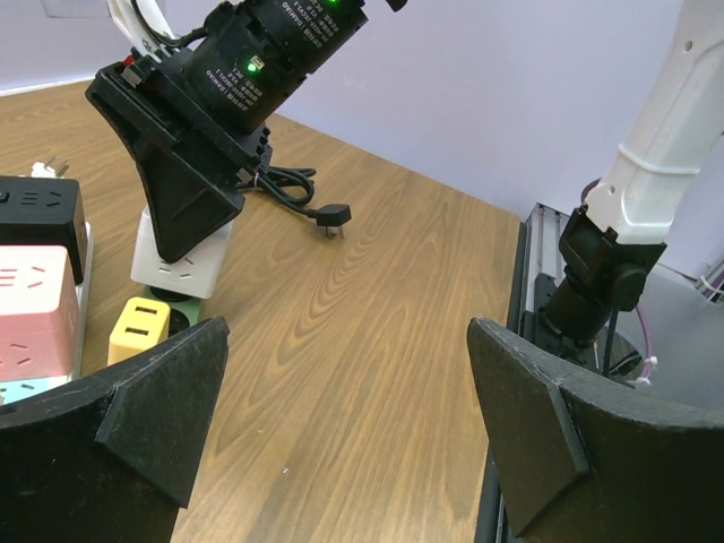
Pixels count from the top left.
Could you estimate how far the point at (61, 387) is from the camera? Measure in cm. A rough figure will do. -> 9 centimeters.
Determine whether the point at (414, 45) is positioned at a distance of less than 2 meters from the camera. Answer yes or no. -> yes
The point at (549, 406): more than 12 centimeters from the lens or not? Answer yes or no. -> no
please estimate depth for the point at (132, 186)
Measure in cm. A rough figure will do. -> Around 50 centimeters.
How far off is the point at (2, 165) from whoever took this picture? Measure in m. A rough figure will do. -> The point at (2, 165) sits about 0.47 meters away.
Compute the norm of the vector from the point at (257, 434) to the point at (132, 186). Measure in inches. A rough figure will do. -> Somewhere around 14 inches.
